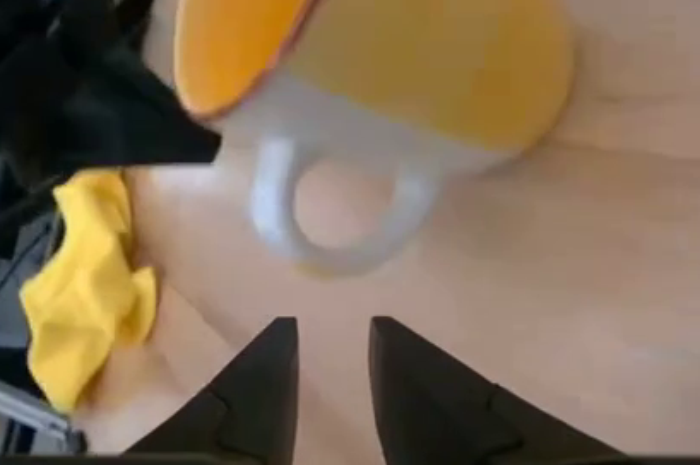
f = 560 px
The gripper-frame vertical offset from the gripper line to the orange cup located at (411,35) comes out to 5.6 centimetres up.
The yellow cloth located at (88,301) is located 34.9 centimetres from the end effector's fingertips.
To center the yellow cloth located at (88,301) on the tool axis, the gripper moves 16.2 centimetres left and 13.2 centimetres down.
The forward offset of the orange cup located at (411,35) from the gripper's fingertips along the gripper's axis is 3.3 centimetres.
